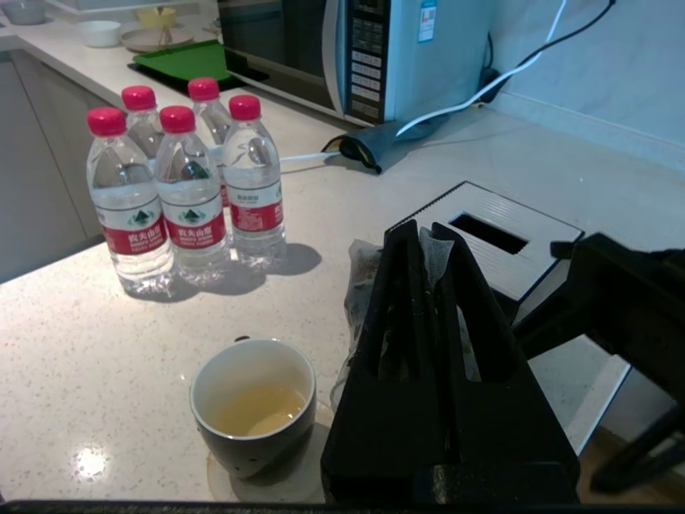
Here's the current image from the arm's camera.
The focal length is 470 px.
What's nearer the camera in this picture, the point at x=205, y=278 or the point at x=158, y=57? the point at x=205, y=278
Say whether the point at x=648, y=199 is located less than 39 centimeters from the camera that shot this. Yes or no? no
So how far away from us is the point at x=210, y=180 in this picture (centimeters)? 50.5 centimeters
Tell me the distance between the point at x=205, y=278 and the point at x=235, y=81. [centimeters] 68.2 centimeters
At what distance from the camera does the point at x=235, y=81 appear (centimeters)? 109.4 centimeters
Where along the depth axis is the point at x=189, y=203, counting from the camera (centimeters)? 50.0 centimeters
